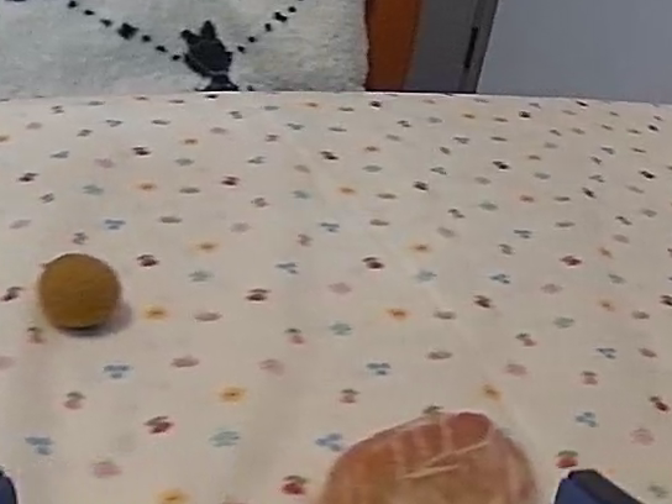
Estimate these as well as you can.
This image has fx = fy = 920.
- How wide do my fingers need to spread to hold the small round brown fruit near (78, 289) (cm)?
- 2.7 cm.
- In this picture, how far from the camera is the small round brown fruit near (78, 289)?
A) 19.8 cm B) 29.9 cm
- B)
